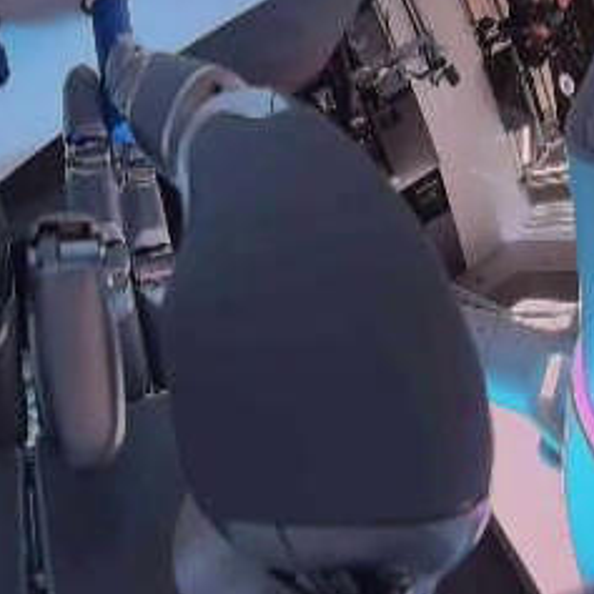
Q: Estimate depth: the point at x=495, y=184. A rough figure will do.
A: 2.77 m.
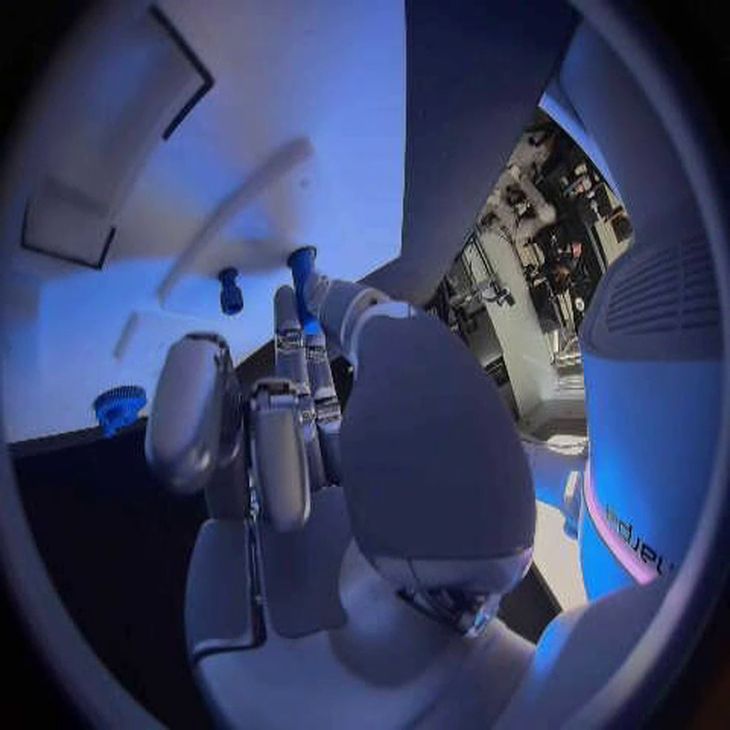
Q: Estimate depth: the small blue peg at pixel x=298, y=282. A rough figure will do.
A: 0.12 m.
